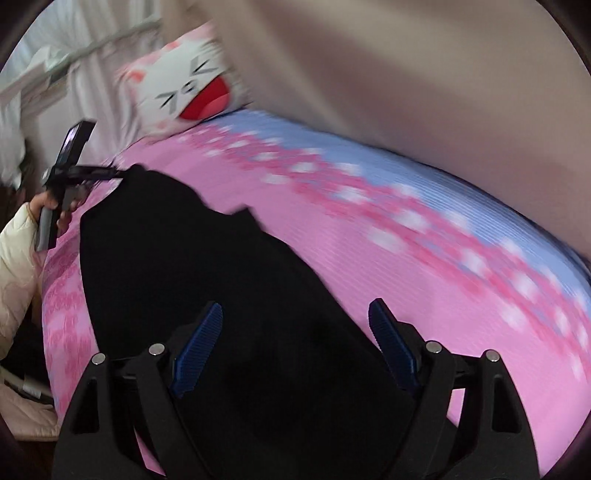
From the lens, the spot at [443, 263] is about 228 millimetres away.
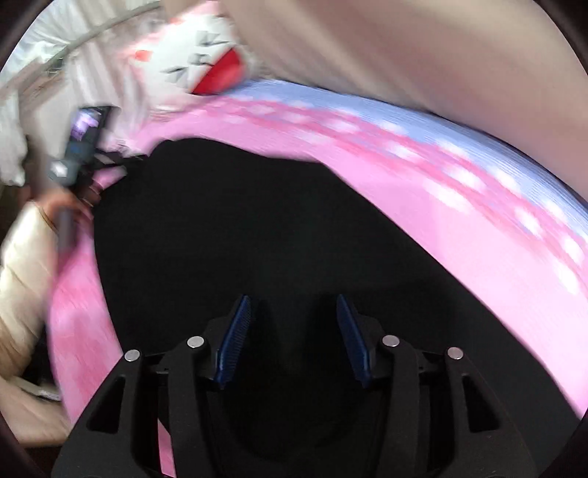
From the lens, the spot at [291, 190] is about 210 millimetres away.
